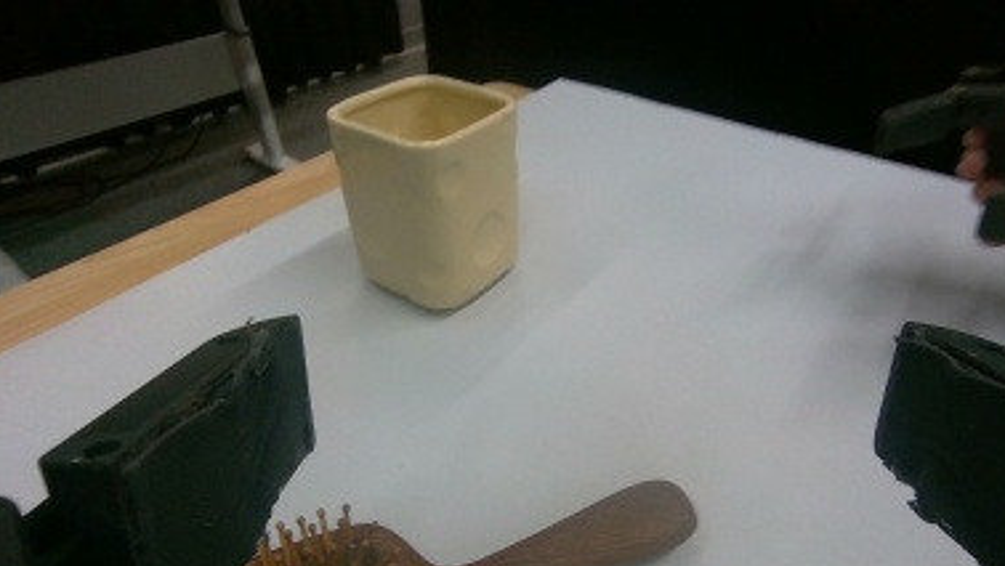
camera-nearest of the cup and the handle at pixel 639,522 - The handle
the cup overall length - 13.8 centimeters
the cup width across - 9.7 centimeters
